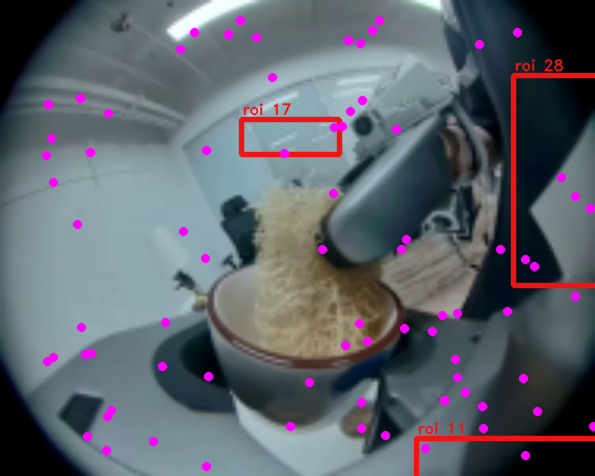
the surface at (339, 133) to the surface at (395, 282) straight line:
6.7 ft.
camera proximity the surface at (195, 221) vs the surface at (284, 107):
The surface at (284, 107).
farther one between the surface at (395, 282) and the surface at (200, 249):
The surface at (200, 249).
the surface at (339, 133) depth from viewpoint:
5.5 ft.
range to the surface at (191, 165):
5.9 ft.
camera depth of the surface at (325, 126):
5.4 ft.
